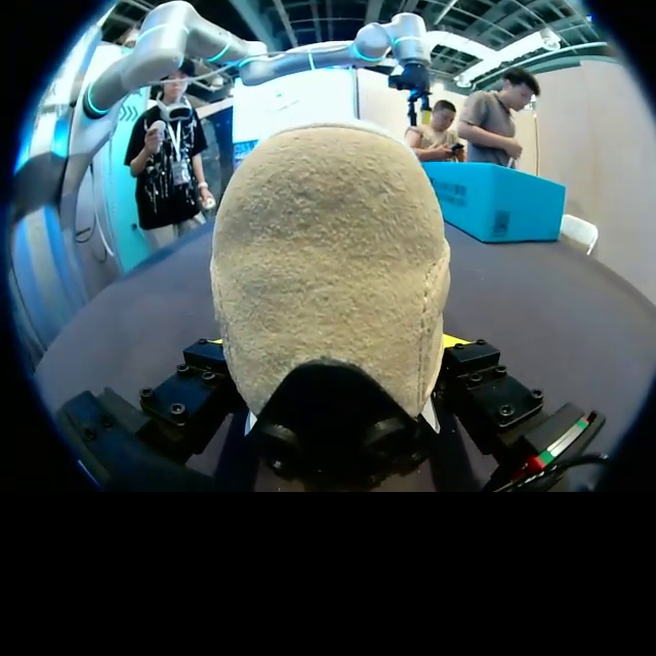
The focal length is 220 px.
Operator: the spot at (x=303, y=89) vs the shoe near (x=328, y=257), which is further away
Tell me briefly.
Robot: The spot at (x=303, y=89).
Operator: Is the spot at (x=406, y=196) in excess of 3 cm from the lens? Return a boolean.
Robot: true
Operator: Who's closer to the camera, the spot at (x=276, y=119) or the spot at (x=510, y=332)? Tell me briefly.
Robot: The spot at (x=510, y=332) sits closer.
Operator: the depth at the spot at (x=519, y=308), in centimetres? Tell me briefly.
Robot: Close to 15.7 cm.
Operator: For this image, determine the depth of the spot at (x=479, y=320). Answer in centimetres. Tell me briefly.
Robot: About 15.3 cm.
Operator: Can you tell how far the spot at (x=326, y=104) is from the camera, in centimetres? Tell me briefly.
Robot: Its depth is about 151.3 cm.
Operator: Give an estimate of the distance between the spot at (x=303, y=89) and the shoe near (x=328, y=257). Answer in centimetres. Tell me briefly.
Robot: Around 197.7 cm, point to point.
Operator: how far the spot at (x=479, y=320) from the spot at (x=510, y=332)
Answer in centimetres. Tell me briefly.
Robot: Straight line: 3.3 cm.
